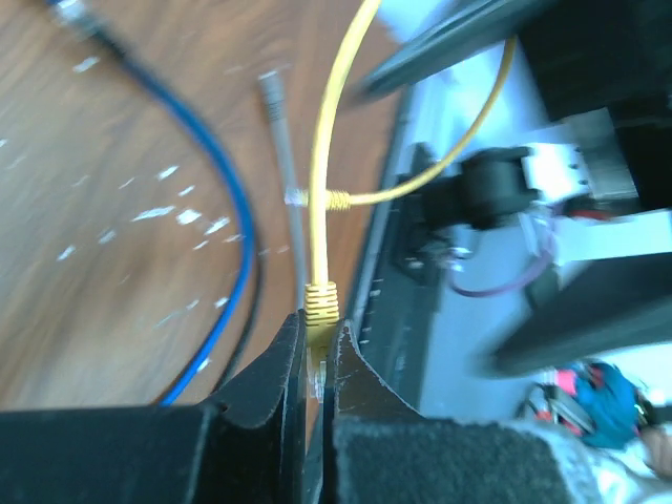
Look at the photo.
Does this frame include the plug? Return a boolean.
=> true
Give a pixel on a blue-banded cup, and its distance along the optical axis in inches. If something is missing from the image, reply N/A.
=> N/A
